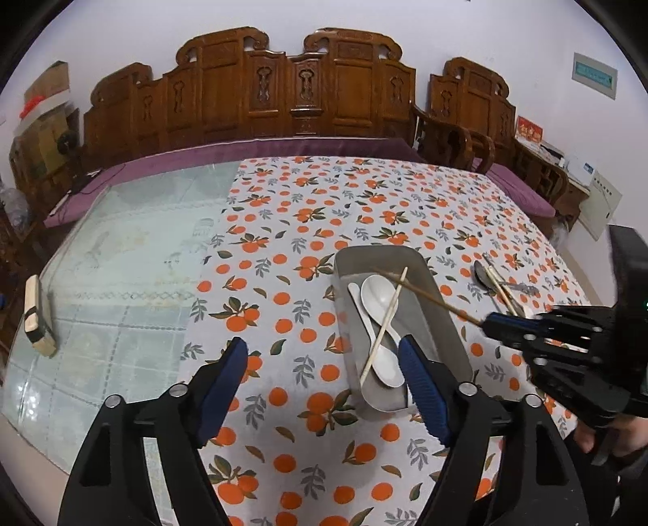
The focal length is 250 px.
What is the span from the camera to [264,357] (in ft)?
0.88

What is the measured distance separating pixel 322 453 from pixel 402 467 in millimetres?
84

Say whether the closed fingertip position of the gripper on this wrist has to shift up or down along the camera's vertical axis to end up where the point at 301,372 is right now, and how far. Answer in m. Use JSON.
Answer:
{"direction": "down", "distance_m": 0.072}

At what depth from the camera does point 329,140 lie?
108.0cm

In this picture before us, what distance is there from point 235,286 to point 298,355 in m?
0.14

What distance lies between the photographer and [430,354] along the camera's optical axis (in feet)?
0.91

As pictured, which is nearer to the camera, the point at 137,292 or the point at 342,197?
the point at 137,292

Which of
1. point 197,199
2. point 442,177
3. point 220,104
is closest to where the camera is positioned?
point 197,199

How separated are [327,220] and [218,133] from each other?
1.07 meters

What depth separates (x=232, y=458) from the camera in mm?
186

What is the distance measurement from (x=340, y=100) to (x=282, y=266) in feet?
3.73

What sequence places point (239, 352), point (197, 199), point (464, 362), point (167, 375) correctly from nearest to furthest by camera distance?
point (239, 352), point (464, 362), point (167, 375), point (197, 199)

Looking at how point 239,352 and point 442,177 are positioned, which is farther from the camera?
point 442,177

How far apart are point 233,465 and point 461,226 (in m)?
0.56

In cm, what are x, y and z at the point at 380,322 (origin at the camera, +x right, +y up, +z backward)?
(6.9, -5.7, -29.2)

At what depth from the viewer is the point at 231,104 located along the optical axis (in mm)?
1005

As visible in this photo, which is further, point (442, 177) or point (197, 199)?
point (442, 177)

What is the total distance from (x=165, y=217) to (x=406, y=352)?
53.8cm

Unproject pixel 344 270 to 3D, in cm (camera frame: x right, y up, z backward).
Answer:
(2.9, 0.7, -34.1)

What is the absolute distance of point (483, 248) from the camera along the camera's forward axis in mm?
428

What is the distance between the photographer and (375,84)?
1008 millimetres

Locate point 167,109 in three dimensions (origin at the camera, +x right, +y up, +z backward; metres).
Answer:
(-0.864, 0.919, -0.944)

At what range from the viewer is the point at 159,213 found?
462mm

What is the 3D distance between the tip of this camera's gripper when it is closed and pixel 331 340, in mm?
164

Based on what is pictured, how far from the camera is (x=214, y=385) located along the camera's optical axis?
0.08 metres

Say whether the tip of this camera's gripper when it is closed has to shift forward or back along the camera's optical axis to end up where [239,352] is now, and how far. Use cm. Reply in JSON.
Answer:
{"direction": "back", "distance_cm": 2.3}

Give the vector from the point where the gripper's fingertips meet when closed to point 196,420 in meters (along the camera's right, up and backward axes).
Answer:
(-0.041, -0.013, 0.067)
